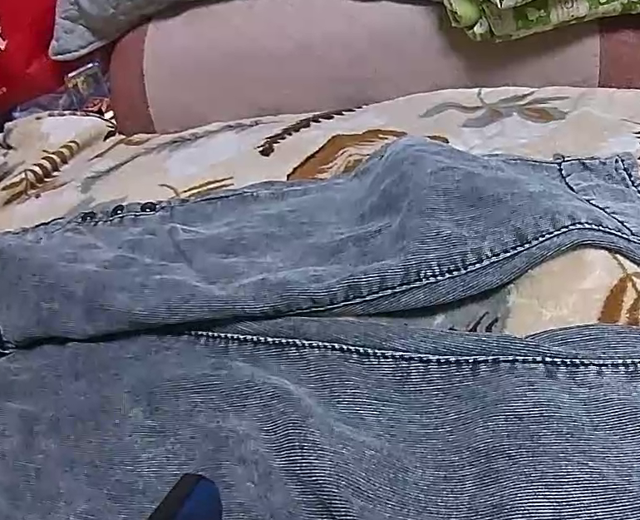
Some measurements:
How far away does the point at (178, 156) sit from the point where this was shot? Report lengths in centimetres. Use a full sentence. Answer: From where the picture was taken, the point at (178, 156) is about 55.4 cm away.
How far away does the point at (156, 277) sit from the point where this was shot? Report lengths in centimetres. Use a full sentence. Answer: From where the picture was taken, the point at (156, 277) is about 29.1 cm away.
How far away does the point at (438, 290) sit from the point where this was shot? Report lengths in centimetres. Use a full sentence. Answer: From where the picture was taken, the point at (438, 290) is about 24.5 cm away.
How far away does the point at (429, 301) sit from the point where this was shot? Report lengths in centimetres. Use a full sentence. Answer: From where the picture was taken, the point at (429, 301) is about 24.6 cm away.
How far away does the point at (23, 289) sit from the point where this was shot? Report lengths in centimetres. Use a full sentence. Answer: From where the picture was taken, the point at (23, 289) is about 29.5 cm away.
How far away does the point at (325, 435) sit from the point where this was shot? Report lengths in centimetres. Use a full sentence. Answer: From where the picture was taken, the point at (325, 435) is about 19.1 cm away.
